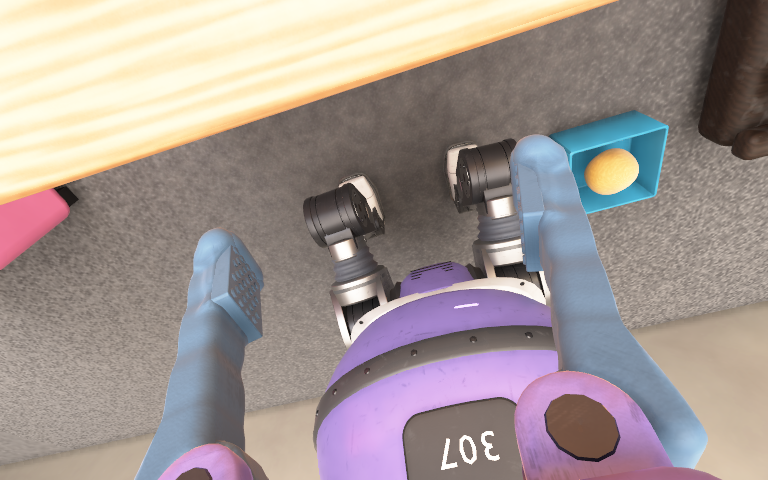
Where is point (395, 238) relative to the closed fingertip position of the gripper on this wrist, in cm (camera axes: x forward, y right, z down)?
(111.3, 4.4, 0.4)

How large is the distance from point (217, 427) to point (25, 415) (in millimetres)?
2592

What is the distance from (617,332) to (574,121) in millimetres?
1155

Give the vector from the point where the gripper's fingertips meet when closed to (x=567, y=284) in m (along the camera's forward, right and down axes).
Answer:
(-0.062, 0.042, 0.019)

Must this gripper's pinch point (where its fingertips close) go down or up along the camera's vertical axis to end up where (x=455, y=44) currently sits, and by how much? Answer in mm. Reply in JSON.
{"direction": "up", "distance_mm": 133}

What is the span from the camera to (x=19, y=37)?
0.24m

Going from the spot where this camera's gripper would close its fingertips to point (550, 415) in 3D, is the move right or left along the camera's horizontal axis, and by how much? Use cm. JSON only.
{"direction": "right", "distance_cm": 2.8}

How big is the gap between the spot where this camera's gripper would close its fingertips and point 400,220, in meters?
1.07

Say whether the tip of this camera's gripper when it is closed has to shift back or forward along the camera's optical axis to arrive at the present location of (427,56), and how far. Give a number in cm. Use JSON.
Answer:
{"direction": "forward", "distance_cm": 12.8}

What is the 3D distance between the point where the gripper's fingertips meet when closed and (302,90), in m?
0.18

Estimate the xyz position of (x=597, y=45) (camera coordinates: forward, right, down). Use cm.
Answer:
(91.7, 55.1, -50.2)

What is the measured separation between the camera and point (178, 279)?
131.0 centimetres

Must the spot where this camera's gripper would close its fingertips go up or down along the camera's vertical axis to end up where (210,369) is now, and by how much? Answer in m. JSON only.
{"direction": "down", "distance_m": 0.041}

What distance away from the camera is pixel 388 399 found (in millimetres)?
374

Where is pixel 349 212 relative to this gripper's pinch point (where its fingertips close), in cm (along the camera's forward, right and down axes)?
(62.0, -7.0, -4.9)

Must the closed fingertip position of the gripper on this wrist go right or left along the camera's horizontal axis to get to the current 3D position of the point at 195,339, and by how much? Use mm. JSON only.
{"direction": "left", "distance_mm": 47}

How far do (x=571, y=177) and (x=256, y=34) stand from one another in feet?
0.79

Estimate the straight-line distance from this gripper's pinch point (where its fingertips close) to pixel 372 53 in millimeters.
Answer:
176

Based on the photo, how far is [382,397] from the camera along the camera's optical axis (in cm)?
37.9

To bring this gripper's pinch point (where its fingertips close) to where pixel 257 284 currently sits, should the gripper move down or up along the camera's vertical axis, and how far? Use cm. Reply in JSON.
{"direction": "down", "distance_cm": 2.6}
